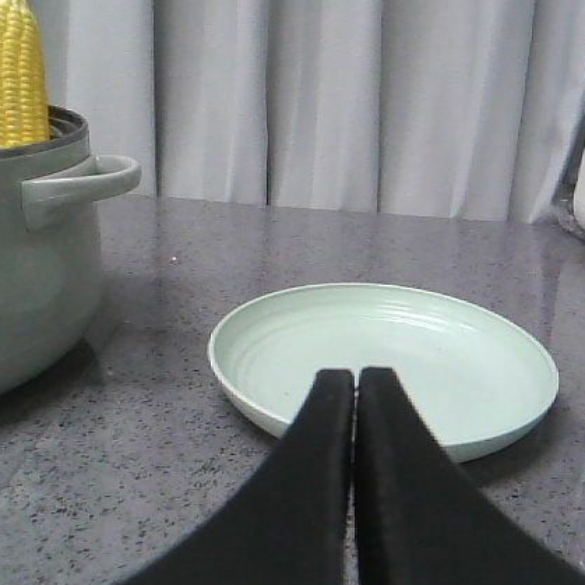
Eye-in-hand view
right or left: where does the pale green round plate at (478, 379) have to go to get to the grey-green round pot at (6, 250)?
Left.
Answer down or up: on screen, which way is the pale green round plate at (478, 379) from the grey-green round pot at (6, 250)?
Down.
